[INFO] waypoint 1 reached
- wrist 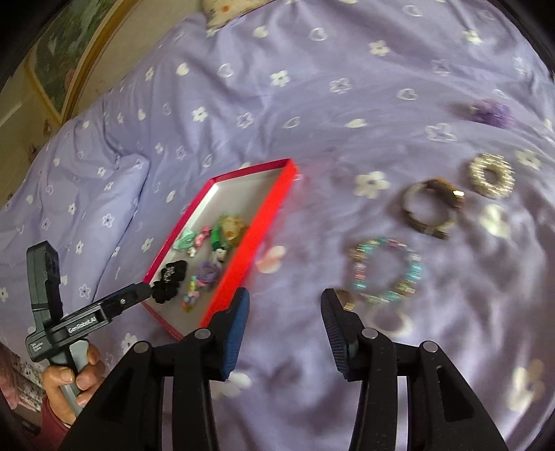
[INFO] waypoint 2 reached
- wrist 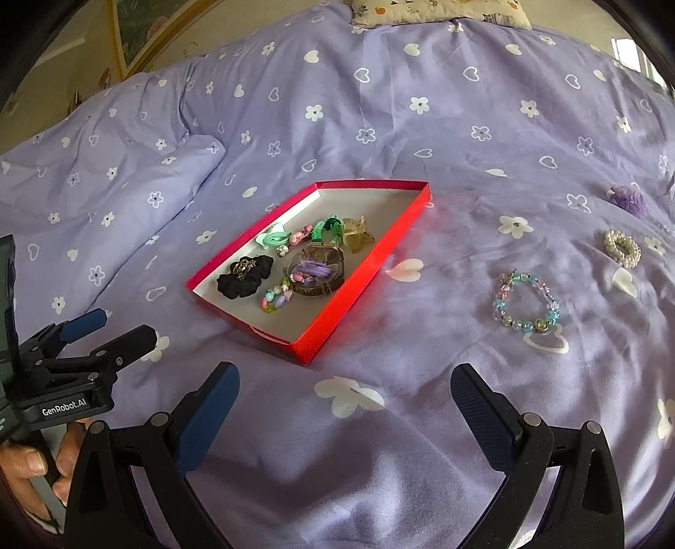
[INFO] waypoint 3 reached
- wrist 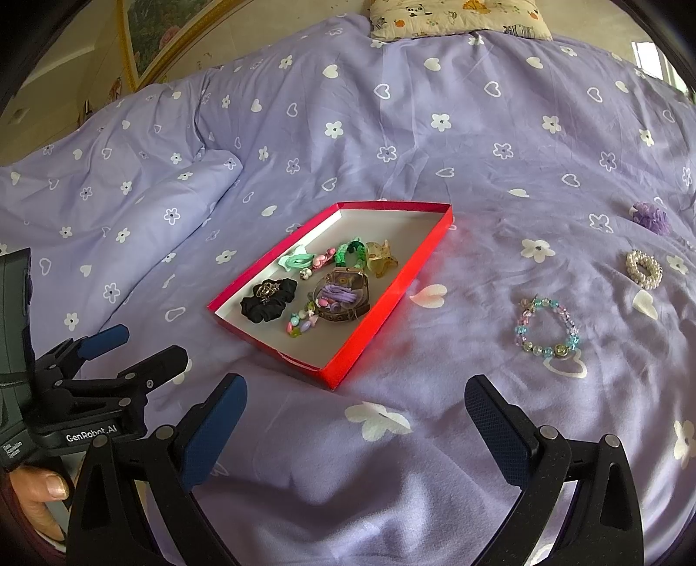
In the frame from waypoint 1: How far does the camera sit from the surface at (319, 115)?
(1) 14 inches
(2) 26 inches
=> (1)
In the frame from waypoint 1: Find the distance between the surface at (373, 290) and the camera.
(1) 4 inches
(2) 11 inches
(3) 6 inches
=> (3)
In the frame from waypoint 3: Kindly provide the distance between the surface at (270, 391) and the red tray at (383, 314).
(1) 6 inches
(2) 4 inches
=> (2)
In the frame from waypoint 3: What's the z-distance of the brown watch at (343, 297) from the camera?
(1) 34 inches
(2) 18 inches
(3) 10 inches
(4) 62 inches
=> (3)
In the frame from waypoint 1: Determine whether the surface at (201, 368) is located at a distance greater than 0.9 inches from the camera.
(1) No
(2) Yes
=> (2)
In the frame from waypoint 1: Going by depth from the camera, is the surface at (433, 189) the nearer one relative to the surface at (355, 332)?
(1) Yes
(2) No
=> (2)
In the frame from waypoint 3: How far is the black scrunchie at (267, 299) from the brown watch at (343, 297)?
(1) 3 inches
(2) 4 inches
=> (2)
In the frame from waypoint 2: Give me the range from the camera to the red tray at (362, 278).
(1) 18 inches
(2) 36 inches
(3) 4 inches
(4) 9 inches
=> (4)
